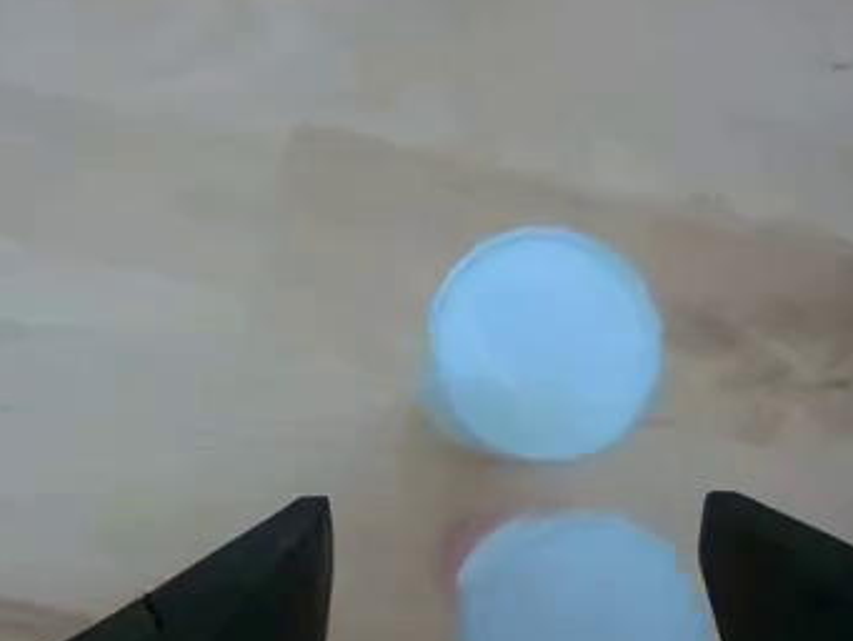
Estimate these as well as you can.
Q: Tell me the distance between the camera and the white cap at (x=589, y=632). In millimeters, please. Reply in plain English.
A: About 87 millimetres.
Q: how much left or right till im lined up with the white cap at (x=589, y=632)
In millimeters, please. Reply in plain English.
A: Approximately 6 millimetres right.
